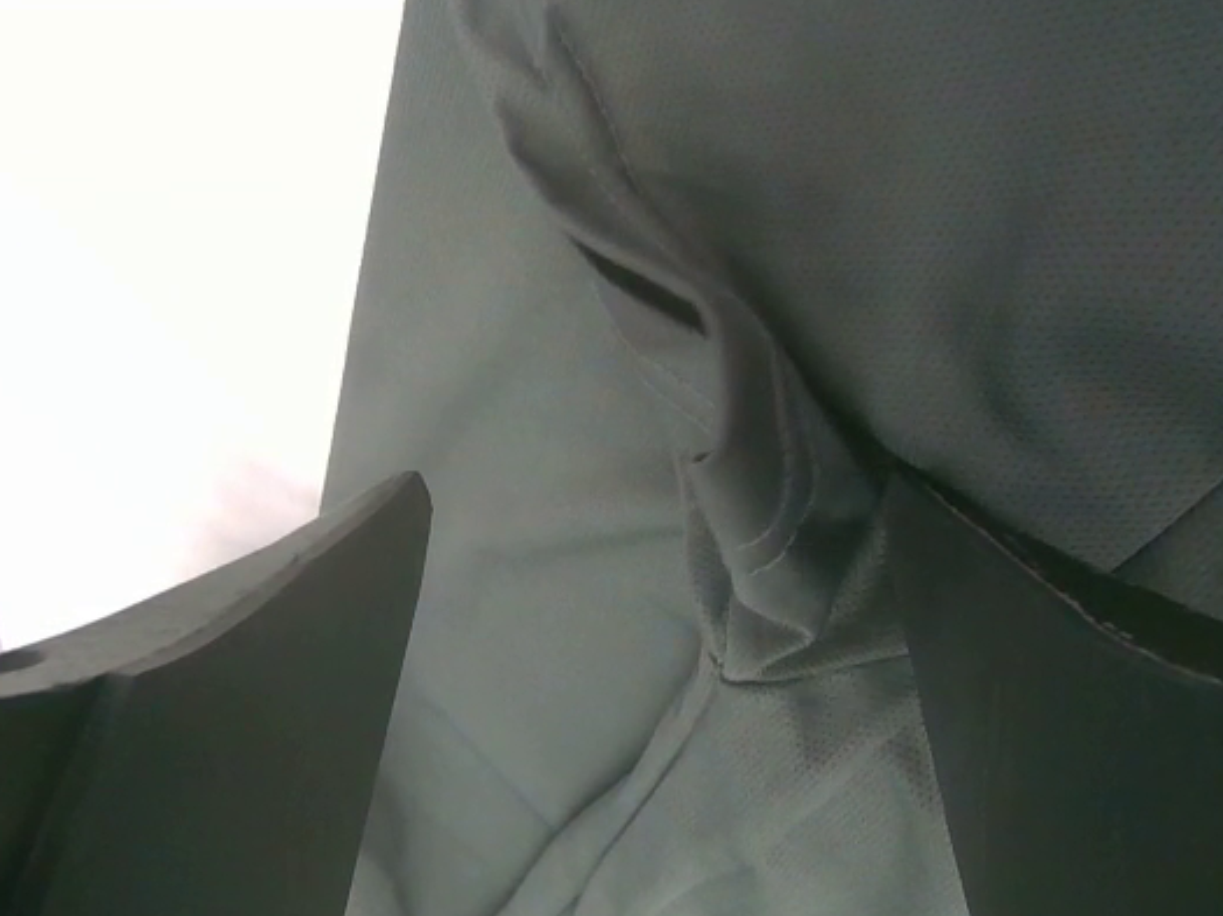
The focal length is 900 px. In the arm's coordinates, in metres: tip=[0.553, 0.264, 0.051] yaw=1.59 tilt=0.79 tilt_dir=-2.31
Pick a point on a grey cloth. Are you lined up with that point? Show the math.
Grey cloth: pixel (963, 150)
Going straight down, the gripper lands at: (700, 451)
Gap right in the image ≈ 0.033 m
Gap up in the image ≈ 0.051 m
Image right, in the arm's axes = (cos(yaw), sin(yaw)) = (cos(1.59), sin(1.59)) = (-0.019, 1.000)
Image up, in the arm's axes = (-sin(yaw), cos(yaw)) = (-1.000, -0.019)
Move = gap right * image right + gap up * image up = 0.033 * (-0.019, 1.000) + 0.051 * (-1.000, -0.019) = (-0.052, 0.032) m
New position = tip + move = (0.553, 0.264) + (-0.052, 0.032) = (0.501, 0.296) m
Length of the move = sqrt((-0.052)^2 + 0.032^2) = 0.061 m
Lined up (within 0.02 m)? 0.061 >= 0.02, so no
